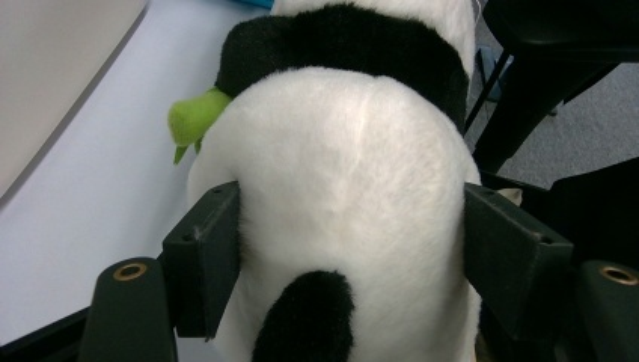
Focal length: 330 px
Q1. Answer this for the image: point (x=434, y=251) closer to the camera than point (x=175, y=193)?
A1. Yes

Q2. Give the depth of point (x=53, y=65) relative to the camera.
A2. 0.195 metres

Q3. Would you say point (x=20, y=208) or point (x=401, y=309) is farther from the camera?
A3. Point (x=20, y=208)

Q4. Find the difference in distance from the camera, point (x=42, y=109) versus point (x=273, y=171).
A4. 0.107 metres

